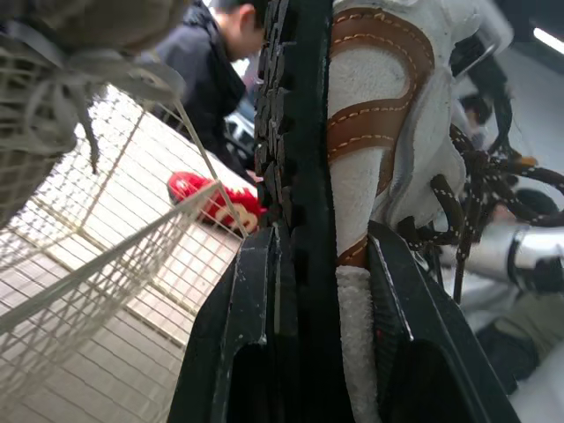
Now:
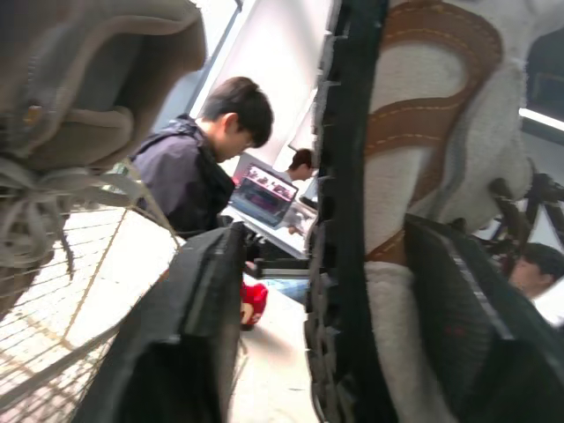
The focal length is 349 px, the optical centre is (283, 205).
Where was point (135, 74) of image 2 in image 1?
out of view
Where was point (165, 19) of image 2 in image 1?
out of view
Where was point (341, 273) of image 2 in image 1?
moved
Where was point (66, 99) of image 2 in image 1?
out of view
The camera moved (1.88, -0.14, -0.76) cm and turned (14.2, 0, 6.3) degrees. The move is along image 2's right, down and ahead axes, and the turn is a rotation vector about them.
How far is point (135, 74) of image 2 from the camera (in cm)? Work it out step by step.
In image 1: out of view, so can't triangulate
Estimated depth ≈ 18.3 cm
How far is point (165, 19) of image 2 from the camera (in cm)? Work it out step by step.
In image 1: out of view, so can't triangulate
Estimated depth ≈ 17.1 cm
